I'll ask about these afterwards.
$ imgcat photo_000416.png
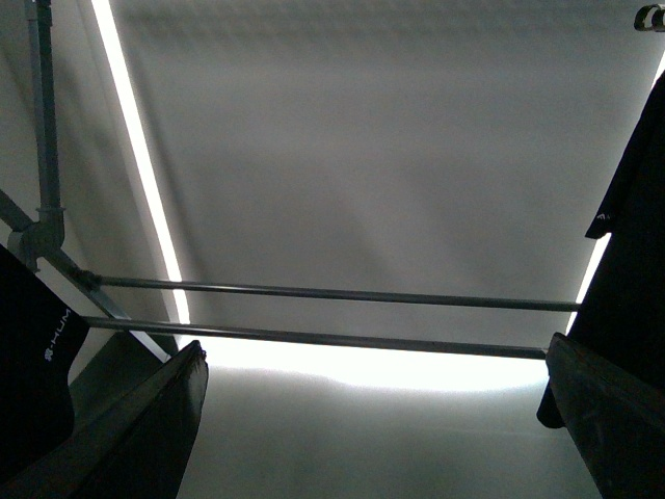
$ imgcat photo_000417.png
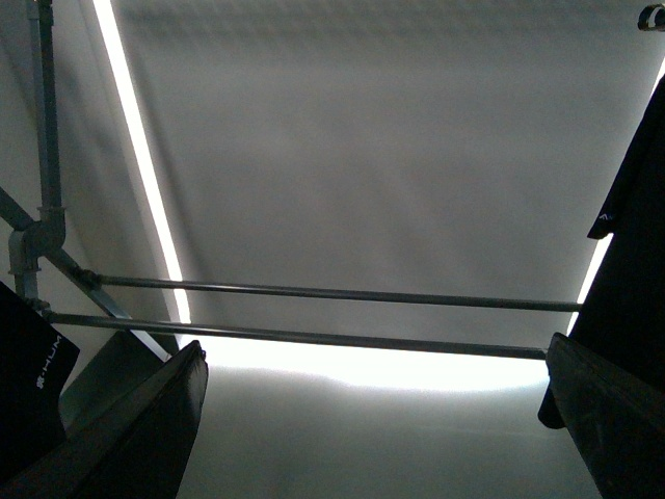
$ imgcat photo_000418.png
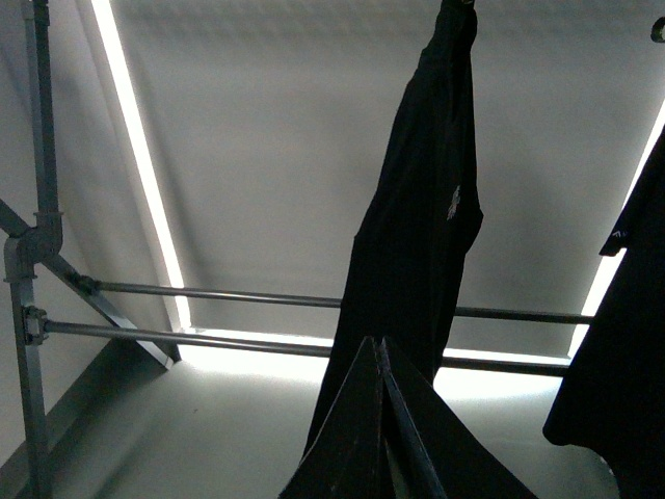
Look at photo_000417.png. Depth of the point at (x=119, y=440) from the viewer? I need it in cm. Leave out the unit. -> 6.7
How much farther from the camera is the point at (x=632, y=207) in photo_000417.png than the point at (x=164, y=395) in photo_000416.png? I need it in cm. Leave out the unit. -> 57.8
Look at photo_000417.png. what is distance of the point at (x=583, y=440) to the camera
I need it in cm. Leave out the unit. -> 8.4
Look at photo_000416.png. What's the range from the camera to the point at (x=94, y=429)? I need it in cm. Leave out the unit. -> 6.8
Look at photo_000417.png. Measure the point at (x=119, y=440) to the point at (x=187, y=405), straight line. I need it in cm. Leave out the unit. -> 2.0
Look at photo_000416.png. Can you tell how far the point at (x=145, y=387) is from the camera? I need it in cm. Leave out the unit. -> 7.7
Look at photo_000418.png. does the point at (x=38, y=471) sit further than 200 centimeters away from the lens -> No
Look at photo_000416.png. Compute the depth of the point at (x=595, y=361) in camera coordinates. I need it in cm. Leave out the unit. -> 8.3
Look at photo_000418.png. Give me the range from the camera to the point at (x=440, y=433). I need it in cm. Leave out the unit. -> 6.7
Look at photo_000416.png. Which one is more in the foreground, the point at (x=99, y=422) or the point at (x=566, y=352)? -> point at (x=99, y=422)
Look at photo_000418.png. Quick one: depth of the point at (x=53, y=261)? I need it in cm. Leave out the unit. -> 99.5
